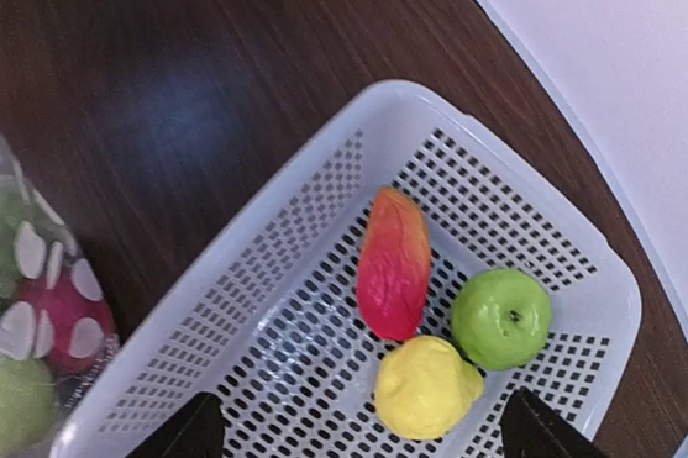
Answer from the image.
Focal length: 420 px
If the camera image were mistakenly flipped horizontally, would the green apple appear to the left or right of the gripper?
=> left
Would at least one of these be false in the camera view: 'the green apple is right of the gripper', 'the gripper is left of the green apple'?
=> no
